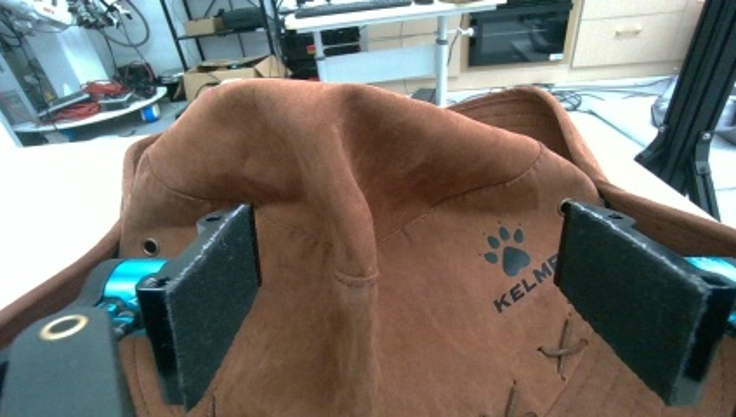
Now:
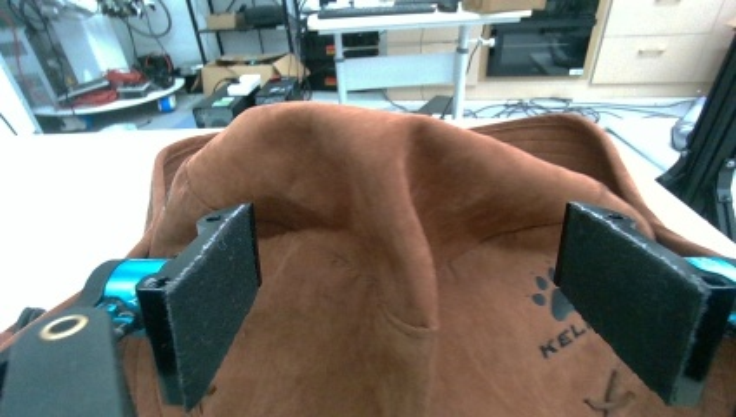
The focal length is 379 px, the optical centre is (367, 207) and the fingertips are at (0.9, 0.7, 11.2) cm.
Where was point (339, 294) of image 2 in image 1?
[298, 263]
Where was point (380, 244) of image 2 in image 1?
[325, 207]
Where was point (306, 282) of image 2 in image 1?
[268, 254]
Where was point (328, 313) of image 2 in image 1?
[291, 282]
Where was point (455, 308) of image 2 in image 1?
[410, 269]
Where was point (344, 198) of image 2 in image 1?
[295, 169]
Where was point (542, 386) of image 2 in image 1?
[497, 338]
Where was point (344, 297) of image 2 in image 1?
[304, 266]
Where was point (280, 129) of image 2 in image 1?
[229, 107]
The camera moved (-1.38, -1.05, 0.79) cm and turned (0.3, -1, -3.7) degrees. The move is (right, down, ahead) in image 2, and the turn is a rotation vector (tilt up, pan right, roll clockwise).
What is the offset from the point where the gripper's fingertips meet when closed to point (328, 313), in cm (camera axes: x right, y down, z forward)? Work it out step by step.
Match in image 1: (291, 282)
Lens distortion: small
Without the rotation = (291, 282) rotated by (-0.3, 1, 3.7) degrees = (293, 279)
Parallax in x = 293 − 328 = -35 px
Pixels from centre = 293 − 367 = -74 px
Depth = (focal length × move right − pixels from centre × move ahead) / parallax = (379 × (-1.38) − (-74) × 0.79) / (-35) = (-523.02 − (-58.46)) / (-35) = -464.56 / (-35) = 13.3 cm
Right of the camera = (x − centre x) × depth / focal length = (328 − 367) × 13.3 / 379 = -1.4 cm
Down from the camera = (y − centre y) × depth / focal length = (313 − 207) × 13.3 / 379 = 3.7 cm
From the fingertips = (right, down, depth) − fingertips = (-1.4, 3.7, 13.3) − (0.9, 0.7, 11.2) = (-2.3, 3.0, 2.1) cm
Between the fingers? no
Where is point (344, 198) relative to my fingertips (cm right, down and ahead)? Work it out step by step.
Match in image 1: (295, 169)
Lens distortion: small
Without the rotation = (295, 169) rotated by (-0.3, 1, 3.7) degrees = (304, 167)
Parallax in x = 304 − 344 = -40 px
Pixels from centre = 304 − 367 = -63 px
Depth = (focal length × move right − pixels from centre × move ahead) / parallax = (379 × (-1.38) − (-63) × 0.79) / (-40) = (-523.02 − (-49.77)) / (-40) = -473.25 / (-40) = 11.8 cm
Right of the camera = (x − centre x) × depth / focal length = (344 − 367) × 11.8 / 379 = -0.7 cm
Down from the camera = (y − centre y) × depth / focal length = (198 − 207) × 11.8 / 379 = -0.3 cm
From the fingertips = (right, down, depth) − fingertips = (-0.7, -0.3, 11.8) − (0.9, 0.7, 11.2) = (-1.6, -1.0, 0.6) cm
Between the fingers? maybe
